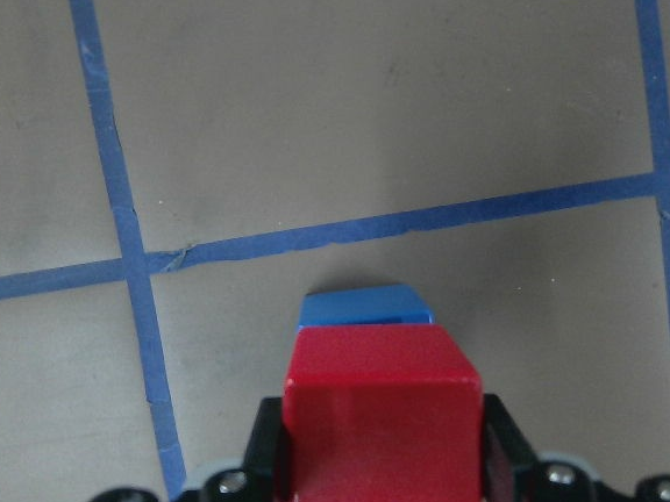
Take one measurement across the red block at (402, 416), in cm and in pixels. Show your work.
Actual span ≈ 4.9 cm
Opposite edges: (283, 416), (480, 416)
Span in pixels = 480 − 283 = 197 px
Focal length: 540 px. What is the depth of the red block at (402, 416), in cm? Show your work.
Depth = focal length × actual span ÷ span in pixels = 540 × 4.9 ÷ 197 = 13.4 cm
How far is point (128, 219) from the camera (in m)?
0.23
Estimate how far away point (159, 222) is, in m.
0.23
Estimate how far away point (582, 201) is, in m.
0.24
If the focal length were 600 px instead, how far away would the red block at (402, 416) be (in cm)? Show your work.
Depth = focal length × actual span ÷ span in pixels = 600 × 4.9 ÷ 197 = 14.9 cm
